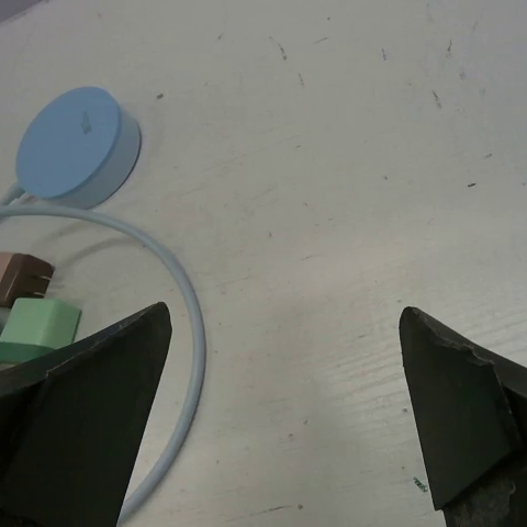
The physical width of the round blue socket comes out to 9.4 cm.
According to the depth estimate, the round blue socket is 32.7 cm from the camera.
